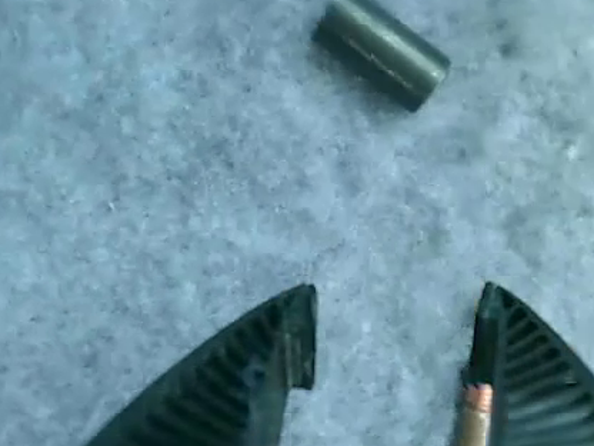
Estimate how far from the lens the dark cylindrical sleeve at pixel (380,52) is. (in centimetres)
Its depth is about 16.3 centimetres.
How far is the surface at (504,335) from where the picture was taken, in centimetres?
The surface at (504,335) sits about 10.8 centimetres away.
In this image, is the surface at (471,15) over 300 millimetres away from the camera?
no
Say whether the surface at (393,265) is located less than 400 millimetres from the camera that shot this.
yes
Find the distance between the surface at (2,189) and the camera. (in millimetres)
The depth is 177 millimetres.
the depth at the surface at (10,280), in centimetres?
I'd estimate 17.8 centimetres.
